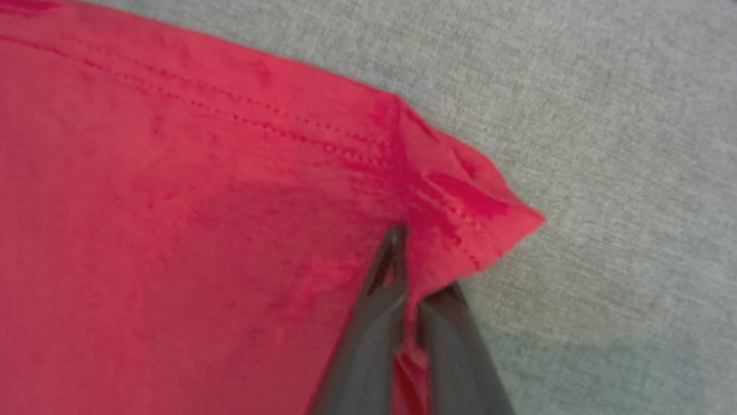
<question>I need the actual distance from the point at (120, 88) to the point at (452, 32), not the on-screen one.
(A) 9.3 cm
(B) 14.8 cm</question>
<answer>A</answer>
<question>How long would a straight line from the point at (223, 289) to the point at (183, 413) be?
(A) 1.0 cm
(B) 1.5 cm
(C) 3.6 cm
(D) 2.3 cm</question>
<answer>C</answer>
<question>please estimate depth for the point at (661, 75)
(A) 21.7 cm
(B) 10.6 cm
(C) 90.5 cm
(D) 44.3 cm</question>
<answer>B</answer>
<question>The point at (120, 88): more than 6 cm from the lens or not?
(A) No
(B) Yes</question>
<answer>B</answer>
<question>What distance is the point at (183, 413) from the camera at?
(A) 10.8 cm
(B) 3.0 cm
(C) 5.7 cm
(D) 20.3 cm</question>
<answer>A</answer>
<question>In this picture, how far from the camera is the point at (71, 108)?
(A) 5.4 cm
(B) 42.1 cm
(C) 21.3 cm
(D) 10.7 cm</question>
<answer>D</answer>
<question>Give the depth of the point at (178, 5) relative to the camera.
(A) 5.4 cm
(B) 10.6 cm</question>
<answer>B</answer>
